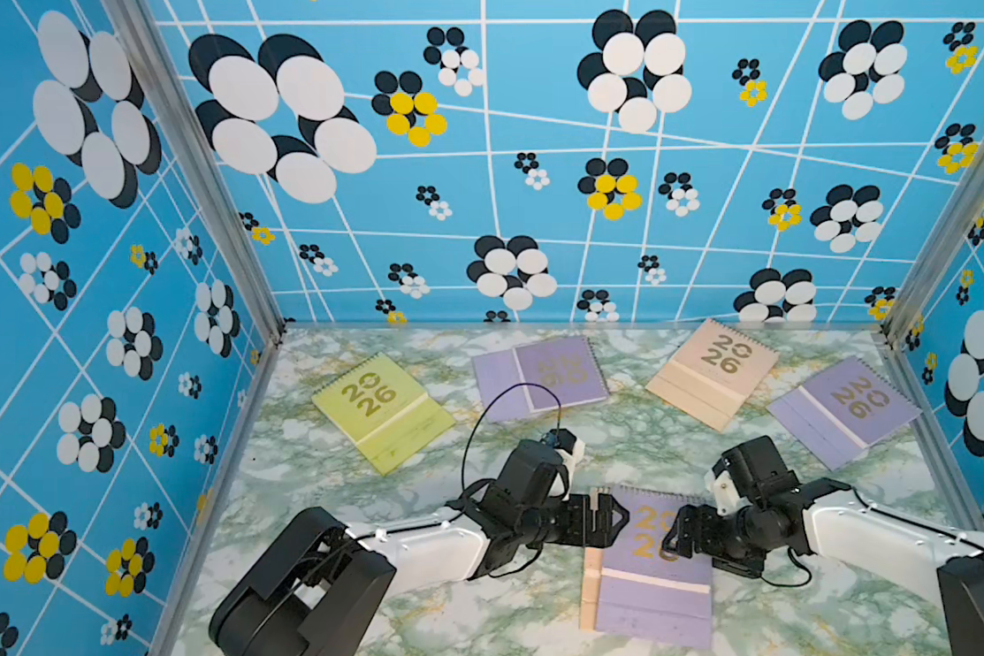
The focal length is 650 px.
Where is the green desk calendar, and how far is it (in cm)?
(385, 414), 109.4 cm
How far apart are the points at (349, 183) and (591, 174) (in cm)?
38.6
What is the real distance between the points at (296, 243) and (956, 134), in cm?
106.4
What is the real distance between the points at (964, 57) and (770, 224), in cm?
33.4
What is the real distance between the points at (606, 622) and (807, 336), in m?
0.68
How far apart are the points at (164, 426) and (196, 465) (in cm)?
13.1
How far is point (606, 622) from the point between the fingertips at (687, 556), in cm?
15.0
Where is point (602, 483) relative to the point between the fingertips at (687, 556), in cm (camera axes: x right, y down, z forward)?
-11.1, -8.9, 9.7
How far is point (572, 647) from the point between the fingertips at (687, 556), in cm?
20.4
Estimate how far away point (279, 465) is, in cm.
104.4
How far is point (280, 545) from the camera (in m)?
0.50
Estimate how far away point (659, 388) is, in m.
1.14
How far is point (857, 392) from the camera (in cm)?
111.0
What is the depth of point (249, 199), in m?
1.05
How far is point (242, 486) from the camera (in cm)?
102.2
